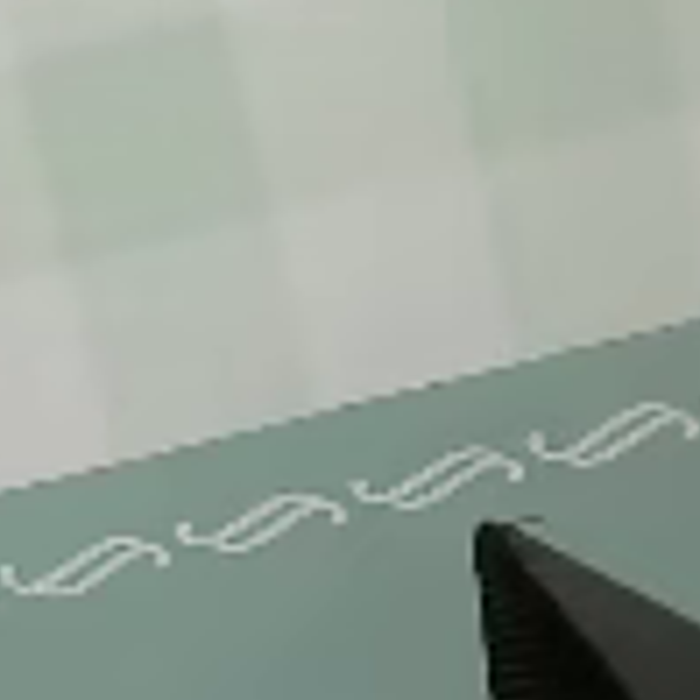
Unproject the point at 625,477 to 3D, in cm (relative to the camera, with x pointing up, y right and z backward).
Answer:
(-2.4, 5.2, -33.2)

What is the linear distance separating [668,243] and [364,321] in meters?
0.058

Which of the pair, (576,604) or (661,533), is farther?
(661,533)

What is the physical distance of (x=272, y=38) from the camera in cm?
30.8

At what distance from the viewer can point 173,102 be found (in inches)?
12.12

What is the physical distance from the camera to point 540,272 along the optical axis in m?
0.323

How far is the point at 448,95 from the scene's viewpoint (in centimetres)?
31.4

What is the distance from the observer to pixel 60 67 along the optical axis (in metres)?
0.304

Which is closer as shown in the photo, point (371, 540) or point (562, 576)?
point (562, 576)

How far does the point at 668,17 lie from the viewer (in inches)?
12.45

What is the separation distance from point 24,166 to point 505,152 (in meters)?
0.088

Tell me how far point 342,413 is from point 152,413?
0.118 feet

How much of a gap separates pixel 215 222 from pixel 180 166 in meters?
0.012

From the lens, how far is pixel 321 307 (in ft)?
1.046

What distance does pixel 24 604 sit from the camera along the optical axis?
0.323m

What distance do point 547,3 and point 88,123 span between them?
0.086m

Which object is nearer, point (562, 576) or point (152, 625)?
point (562, 576)

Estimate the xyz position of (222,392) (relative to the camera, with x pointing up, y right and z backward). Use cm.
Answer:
(-0.8, -2.4, -31.9)

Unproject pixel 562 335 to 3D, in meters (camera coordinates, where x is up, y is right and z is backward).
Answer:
(0.003, 0.040, -0.326)

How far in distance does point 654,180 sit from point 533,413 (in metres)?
0.049

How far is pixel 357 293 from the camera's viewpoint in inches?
12.56
